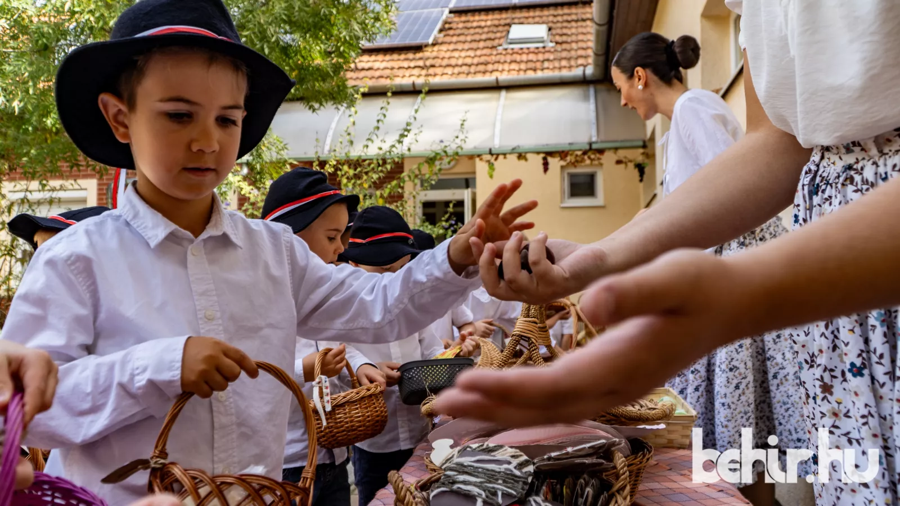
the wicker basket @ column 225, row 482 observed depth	1.5m.
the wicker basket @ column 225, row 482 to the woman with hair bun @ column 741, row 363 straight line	1.4m.
